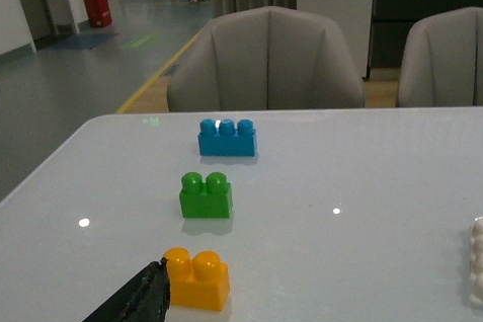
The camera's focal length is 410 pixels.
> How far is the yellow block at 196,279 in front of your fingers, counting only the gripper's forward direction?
about 211 millimeters
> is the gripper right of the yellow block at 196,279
yes
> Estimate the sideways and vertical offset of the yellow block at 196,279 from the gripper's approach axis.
94 millimeters to the left / 221 millimeters down
